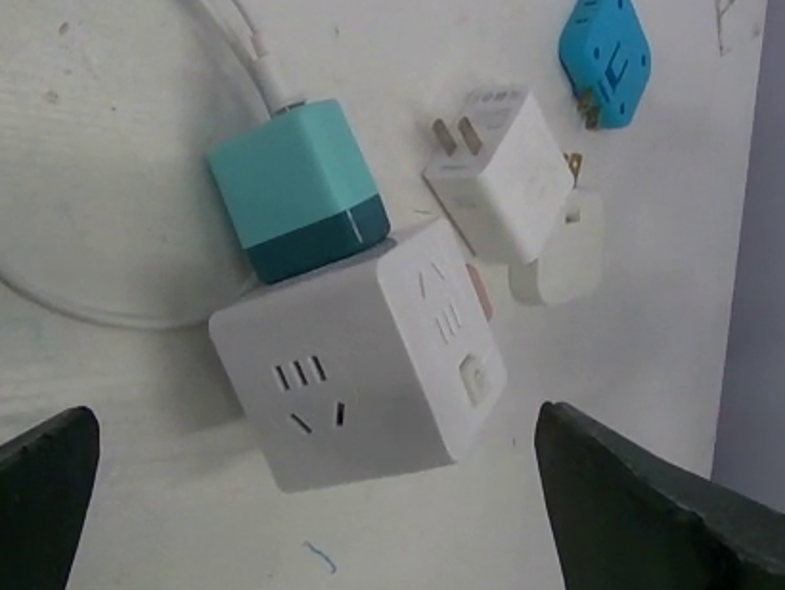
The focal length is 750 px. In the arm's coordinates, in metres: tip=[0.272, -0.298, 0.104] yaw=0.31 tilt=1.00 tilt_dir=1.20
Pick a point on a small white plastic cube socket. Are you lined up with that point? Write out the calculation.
Small white plastic cube socket: at (357, 366)
Where the gripper would land if lowered vertically: (96, 348)
Error right in the image ≈ 0.040 m
Error up in the image ≈ 0.000 m
Image right, in the arm's axes = (cos(yaw), sin(yaw)) = (cos(0.31), sin(0.31)) = (0.952, 0.305)
Image up, in the arm's axes = (-sin(yaw), cos(yaw)) = (-0.305, 0.952)
Move = error right × image right + error up × image up = 0.040 × (0.952, 0.305) + 0.000 × (-0.305, 0.952) = (0.038, 0.012) m
Goal = tip + move = (0.272, -0.298) + (0.038, 0.012) = (0.310, -0.286) m
Distance to move = √(0.038² + 0.012²) = 0.040 m
Lined up (within 0.02 m)? 0.040 ≥ 0.02, so no
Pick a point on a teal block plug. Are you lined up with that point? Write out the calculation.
Teal block plug: at (303, 188)
Where the gripper would land if lowered vertically: (96, 348)
Error right in the image ≈ 0.044 m
Error up in the image ≈ 0.046 m
Image right, in the arm's axes = (cos(yaw), sin(yaw)) = (cos(0.31), sin(0.31)) = (0.952, 0.305)
Image up, in the arm's axes = (-sin(yaw), cos(yaw)) = (-0.305, 0.952)
Move = error right × image right + error up × image up = 0.044 × (0.952, 0.305) + 0.046 × (-0.305, 0.952) = (0.028, 0.057) m
Goal = tip + move = (0.272, -0.298) + (0.028, 0.057) = (0.300, -0.241) m
Distance to move = √(0.028² + 0.057²) = 0.064 m
Lined up (within 0.02 m)? 0.064 ≥ 0.02, so no
